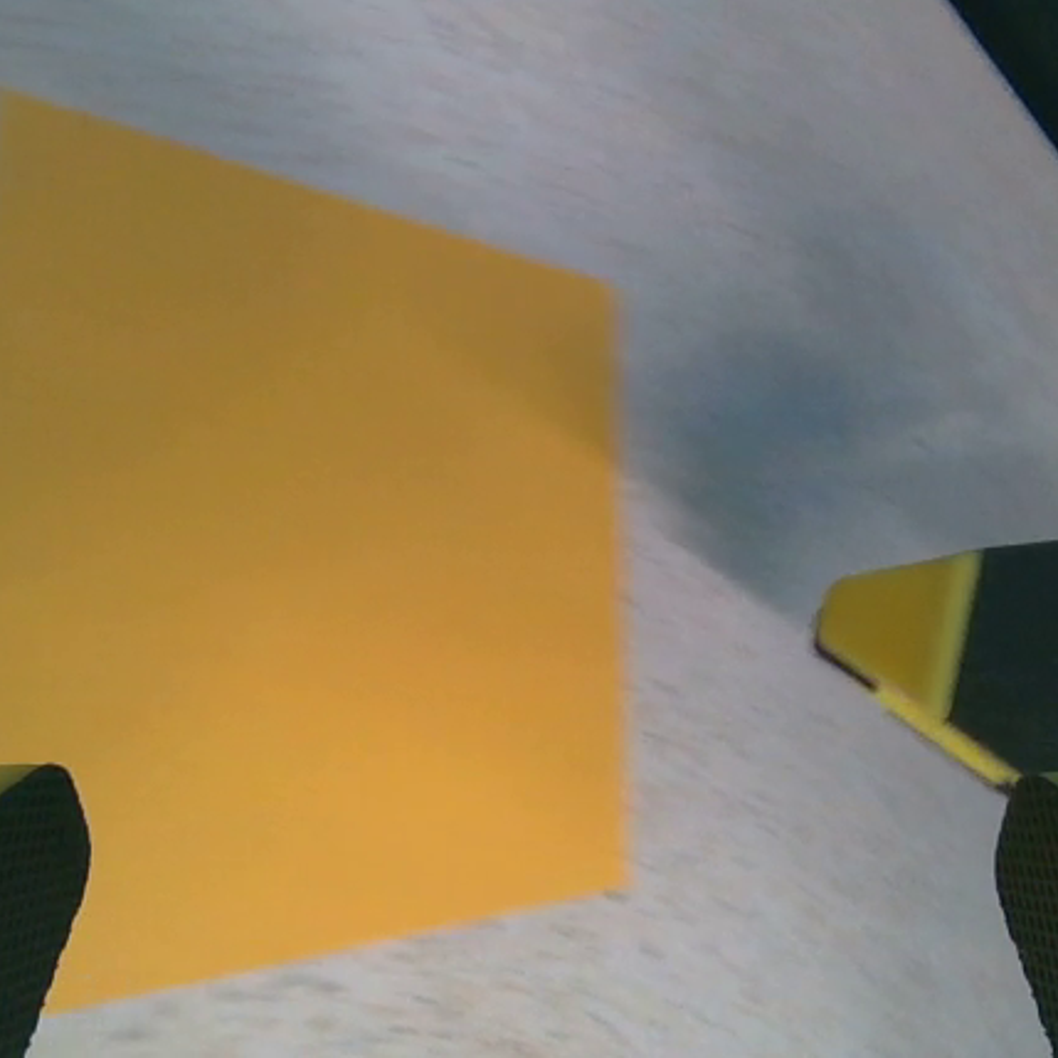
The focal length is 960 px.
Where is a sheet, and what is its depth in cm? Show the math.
Location: (279, 590)
Edges: (259, 173), (277, 961)
Size in the image = sqrt((277 - 259)^2 + (961 - 173)^2) = 788 px
Physical size ≈ 19.6 cm
Distance from the camera = focal length * physical size / size in the image = 960 * 19.6 / 788 = 23.9 cm
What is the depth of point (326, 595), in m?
0.246
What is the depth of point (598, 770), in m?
0.296
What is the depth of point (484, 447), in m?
0.287
